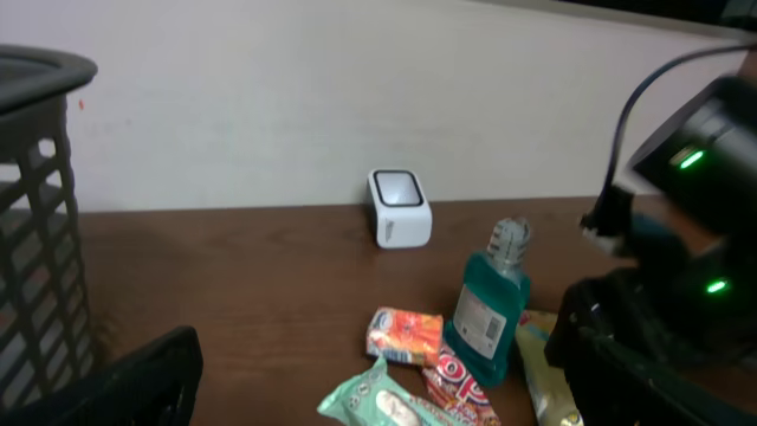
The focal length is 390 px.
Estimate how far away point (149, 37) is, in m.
0.511
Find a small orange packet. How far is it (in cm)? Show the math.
Pixel: (403, 336)
Endpoints: (368, 331), (442, 342)
Size in the image = √((442 - 368)² + (342 - 331)²) = 75 px
Actual size ≈ 7.4 cm
Distance from the camera = focal length × actual size / size in the image = 390 × 7.4 / 75 = 38.5 cm
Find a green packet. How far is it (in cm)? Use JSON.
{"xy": [369, 401], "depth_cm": 32.8}
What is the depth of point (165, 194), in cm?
61.2
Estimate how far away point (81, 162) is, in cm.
55.7
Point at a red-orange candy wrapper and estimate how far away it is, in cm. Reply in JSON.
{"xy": [455, 392], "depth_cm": 36.7}
